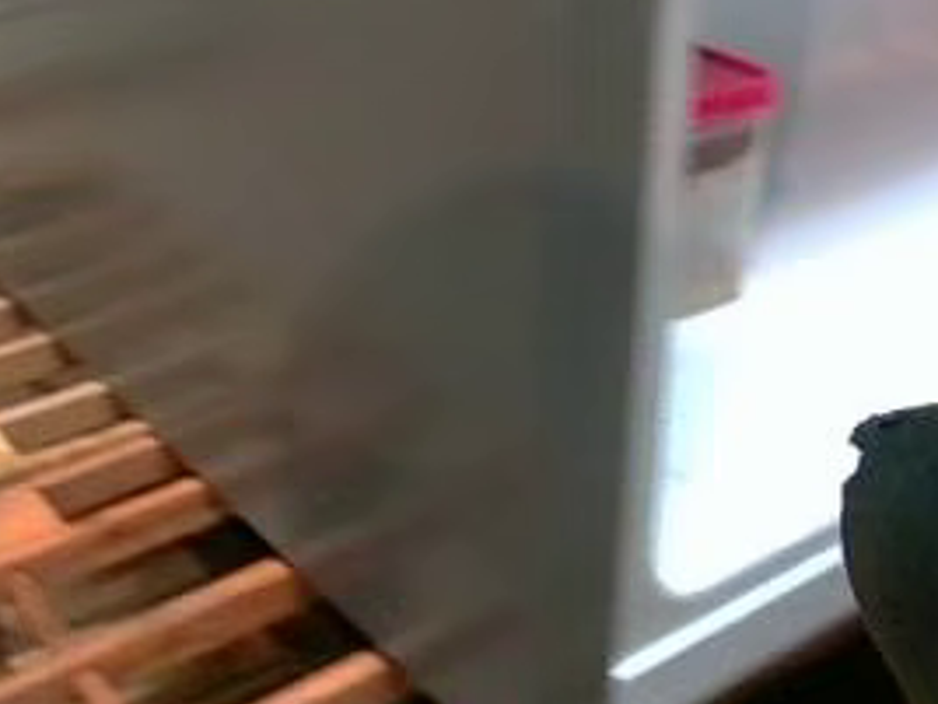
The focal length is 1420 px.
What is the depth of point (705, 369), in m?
0.401
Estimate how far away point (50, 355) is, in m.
0.509
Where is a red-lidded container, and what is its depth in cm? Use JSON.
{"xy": [733, 89], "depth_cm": 41.6}
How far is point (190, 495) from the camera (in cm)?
41.7
